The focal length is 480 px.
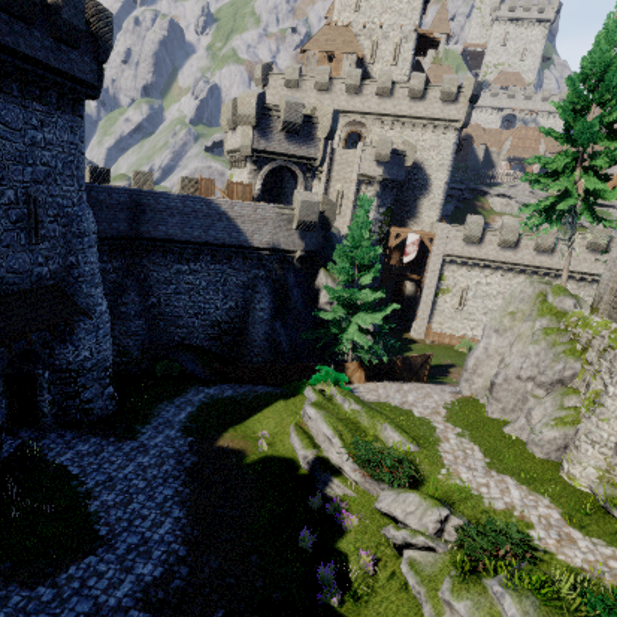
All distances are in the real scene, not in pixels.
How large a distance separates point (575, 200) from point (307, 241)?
14642 mm

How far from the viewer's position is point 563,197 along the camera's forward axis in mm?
26129

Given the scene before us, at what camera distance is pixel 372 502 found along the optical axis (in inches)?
647

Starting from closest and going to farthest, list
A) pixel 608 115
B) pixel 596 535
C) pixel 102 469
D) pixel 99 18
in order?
pixel 596 535 → pixel 102 469 → pixel 99 18 → pixel 608 115

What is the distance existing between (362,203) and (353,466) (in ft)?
50.8

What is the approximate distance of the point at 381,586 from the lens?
13.3 meters

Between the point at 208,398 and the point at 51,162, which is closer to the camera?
the point at 51,162

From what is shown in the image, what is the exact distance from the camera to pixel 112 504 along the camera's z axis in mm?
15567

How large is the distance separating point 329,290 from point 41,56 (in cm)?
1712

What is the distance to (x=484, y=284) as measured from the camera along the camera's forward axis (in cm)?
4641

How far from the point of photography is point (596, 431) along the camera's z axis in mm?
16937

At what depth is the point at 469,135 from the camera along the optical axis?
84718 millimetres

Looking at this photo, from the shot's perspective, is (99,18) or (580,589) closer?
(580,589)

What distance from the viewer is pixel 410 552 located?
44.1 ft

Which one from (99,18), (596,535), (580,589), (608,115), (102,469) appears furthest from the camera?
(608,115)

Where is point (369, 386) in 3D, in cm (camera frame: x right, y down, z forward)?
(334, 449, 2687)

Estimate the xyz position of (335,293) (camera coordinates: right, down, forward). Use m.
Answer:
(1.40, -0.68, 27.53)

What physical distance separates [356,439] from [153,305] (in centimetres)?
1744

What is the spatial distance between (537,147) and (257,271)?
72394 millimetres

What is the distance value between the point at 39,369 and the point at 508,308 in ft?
76.4

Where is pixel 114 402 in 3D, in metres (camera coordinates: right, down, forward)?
(-9.84, 4.79, 22.93)

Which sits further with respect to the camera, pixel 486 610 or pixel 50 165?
pixel 50 165

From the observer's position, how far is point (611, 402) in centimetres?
1694
